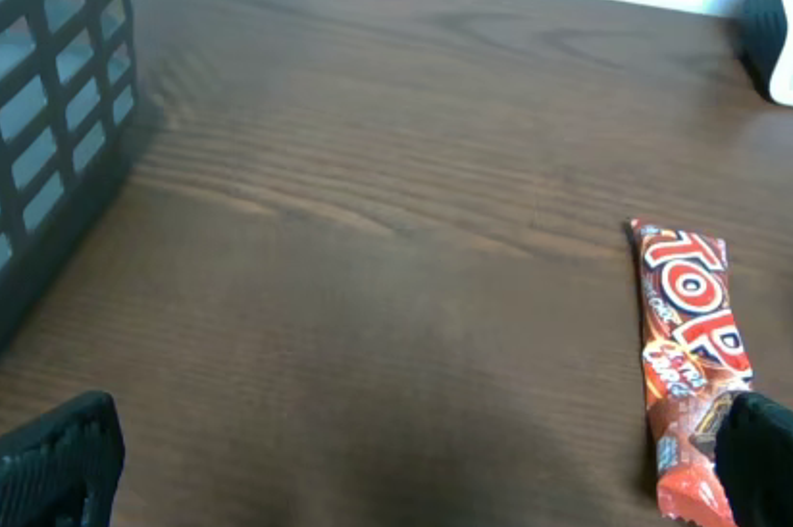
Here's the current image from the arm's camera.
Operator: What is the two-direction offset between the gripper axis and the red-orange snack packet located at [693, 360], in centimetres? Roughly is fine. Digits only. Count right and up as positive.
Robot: (12, -11)
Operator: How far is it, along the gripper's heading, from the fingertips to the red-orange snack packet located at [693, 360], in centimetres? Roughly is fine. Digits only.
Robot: 14
